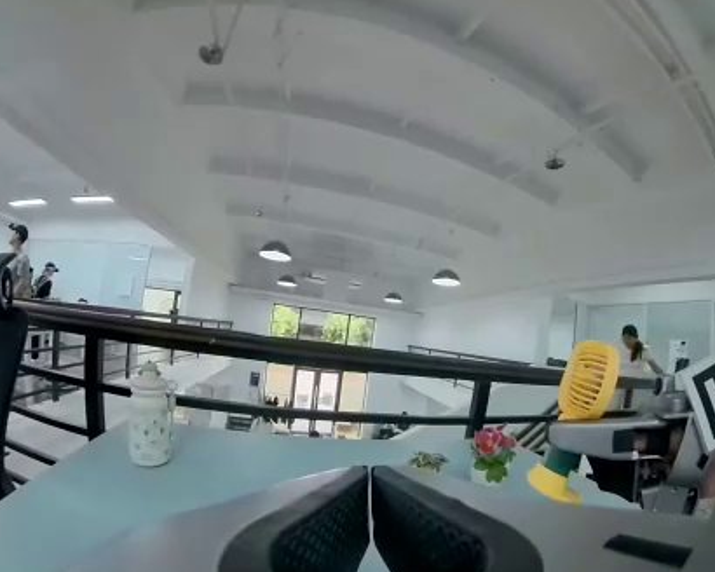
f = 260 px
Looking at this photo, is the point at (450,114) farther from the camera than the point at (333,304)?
no
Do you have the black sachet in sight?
no
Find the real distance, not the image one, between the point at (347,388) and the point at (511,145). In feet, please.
22.0ft
